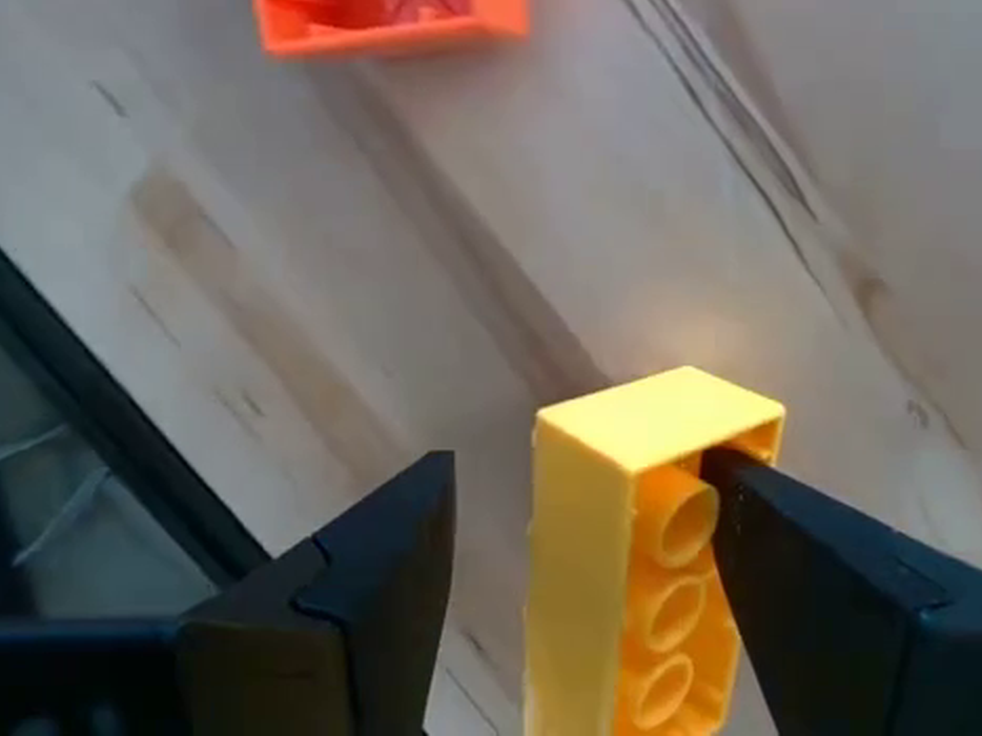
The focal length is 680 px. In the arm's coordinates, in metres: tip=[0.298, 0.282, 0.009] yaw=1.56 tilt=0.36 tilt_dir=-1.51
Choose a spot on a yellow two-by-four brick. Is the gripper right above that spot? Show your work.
Yellow two-by-four brick: at (650, 535)
Spot straight below the gripper: (592, 473)
Gap right in the picture ≈ 0.012 m
Gap up in the picture ≈ 0.002 m
Picture right, in the arm's axes = (cos(yaw), sin(yaw)) = (cos(1.56), sin(1.56)) = (0.011, 1.000)
Picture up, in the arm's axes = (-sin(yaw), cos(yaw)) = (-1.000, 0.011)
Move = gap right · picture right + gap up · picture up = 0.012 · (0.011, 1.000) + 0.002 · (-1.000, 0.011) = (-0.002, 0.012) m
Goal = tip + move = (0.298, 0.282) + (-0.002, 0.012) = (0.296, 0.294) m
Length of the move = √((-0.002)² + 0.012²) = 0.012 m
Lined up (within 0.02 m)? 0.012 < 0.02, so yes
